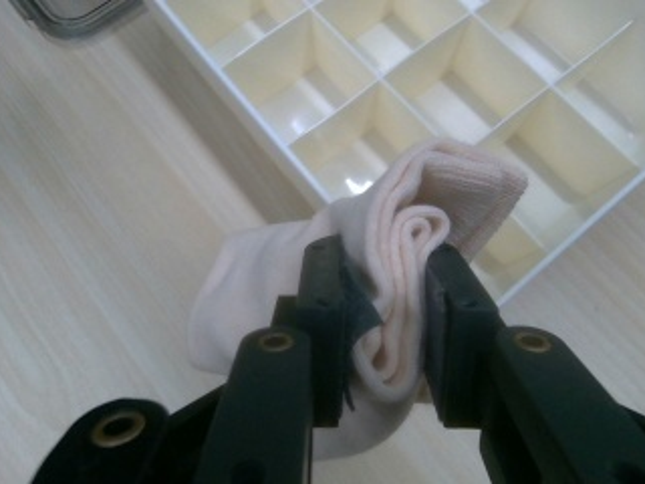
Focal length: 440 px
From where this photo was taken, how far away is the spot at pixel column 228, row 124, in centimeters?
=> 27.3 centimeters
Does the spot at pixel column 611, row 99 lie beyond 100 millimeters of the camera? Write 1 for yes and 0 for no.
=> 1
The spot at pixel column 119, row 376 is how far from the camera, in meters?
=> 0.240 meters
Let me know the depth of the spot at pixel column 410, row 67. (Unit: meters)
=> 0.236 meters
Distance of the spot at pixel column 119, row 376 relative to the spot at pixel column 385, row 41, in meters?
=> 0.256 meters
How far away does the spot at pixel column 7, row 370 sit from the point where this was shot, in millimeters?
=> 245 millimeters
